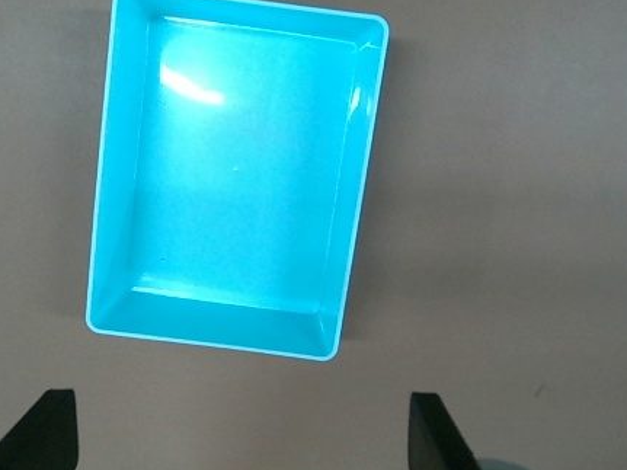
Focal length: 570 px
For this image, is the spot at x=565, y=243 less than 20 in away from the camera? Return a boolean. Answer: false
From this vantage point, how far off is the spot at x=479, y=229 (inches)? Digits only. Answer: 25.0
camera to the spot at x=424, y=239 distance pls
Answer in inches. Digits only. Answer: 24.9
